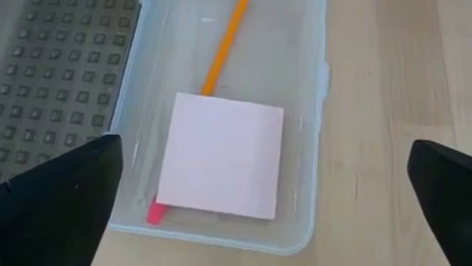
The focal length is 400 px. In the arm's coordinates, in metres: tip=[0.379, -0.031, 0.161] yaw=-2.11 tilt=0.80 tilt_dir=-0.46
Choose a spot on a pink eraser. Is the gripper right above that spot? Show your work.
Pink eraser: pixel (158, 212)
Where the gripper would land: (269, 230)
Error right in the picture: about -0.072 m
Error up in the picture: about 0.011 m
Picture right, in the arm's axes = (cos(yaw), sin(yaw)) = (cos(-2.11), sin(-2.11)) = (-0.513, -0.858)
Picture up, in the arm's axes = (-sin(yaw), cos(yaw)) = (0.858, -0.513)
Move = error right * picture right + error up * picture up = -0.072 * (-0.513, -0.858) + 0.011 * (0.858, -0.513) = (0.046, 0.056) m
New position = tip + move = (0.379, -0.031) + (0.046, 0.056) = (0.425, 0.025) m
Length of the move = sqrt(0.046^2 + 0.056^2) = 0.072 m
Lined up (within 0.02 m)? 0.072 >= 0.02, so no
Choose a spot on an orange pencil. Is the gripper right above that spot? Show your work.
Orange pencil: pixel (228, 37)
Where the gripper would land: (269, 230)
Error right in the picture: about -0.026 m
Error up in the picture: about 0.141 m
Picture right, in the arm's axes = (cos(yaw), sin(yaw)) = (cos(-2.11), sin(-2.11)) = (-0.513, -0.858)
Picture up, in the arm's axes = (-sin(yaw), cos(yaw)) = (0.858, -0.513)
Move = error right * picture right + error up * picture up = -0.026 * (-0.513, -0.858) + 0.141 * (0.858, -0.513) = (0.134, -0.050) m
New position = tip + move = (0.379, -0.031) + (0.134, -0.050) = (0.513, -0.081) m
Length of the move = sqrt(0.134^2 + (-0.050)^2) = 0.143 m
Lined up (within 0.02 m)? 0.143 >= 0.02, so no
